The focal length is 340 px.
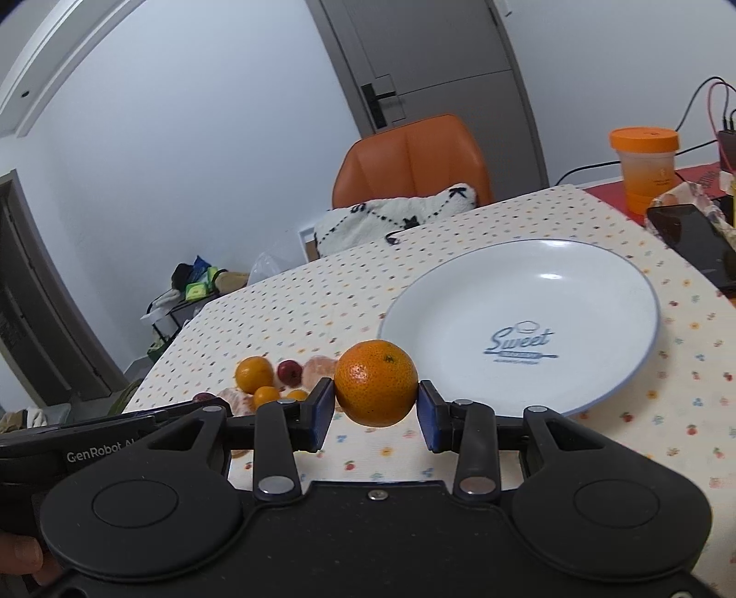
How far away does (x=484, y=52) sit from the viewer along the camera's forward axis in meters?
1.308

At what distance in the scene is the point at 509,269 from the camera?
299 millimetres

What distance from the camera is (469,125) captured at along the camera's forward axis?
151.4 cm

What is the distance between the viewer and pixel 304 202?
5.705ft

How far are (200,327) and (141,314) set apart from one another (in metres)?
2.143

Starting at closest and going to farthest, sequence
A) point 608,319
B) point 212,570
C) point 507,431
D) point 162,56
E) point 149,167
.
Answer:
point 212,570, point 507,431, point 608,319, point 162,56, point 149,167

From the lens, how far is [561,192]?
0.474 m

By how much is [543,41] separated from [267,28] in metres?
1.318

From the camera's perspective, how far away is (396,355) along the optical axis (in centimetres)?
13.3

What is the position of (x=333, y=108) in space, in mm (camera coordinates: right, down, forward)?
(-224, -965, 1498)

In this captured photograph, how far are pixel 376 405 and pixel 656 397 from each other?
0.177 meters

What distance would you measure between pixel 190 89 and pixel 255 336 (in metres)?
1.787

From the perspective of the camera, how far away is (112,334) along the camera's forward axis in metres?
2.206

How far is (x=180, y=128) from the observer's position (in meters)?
1.508

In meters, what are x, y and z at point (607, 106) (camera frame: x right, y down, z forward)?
(0.776, -0.666, 0.828)

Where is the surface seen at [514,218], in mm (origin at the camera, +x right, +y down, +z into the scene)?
(189, -119, 445)

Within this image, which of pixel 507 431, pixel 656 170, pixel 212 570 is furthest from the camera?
pixel 656 170

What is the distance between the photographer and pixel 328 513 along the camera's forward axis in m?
0.050

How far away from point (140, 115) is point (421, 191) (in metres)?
1.793

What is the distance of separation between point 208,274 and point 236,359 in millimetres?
1653

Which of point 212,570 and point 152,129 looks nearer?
point 212,570

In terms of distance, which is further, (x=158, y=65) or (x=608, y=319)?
(x=158, y=65)

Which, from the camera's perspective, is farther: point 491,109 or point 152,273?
point 152,273
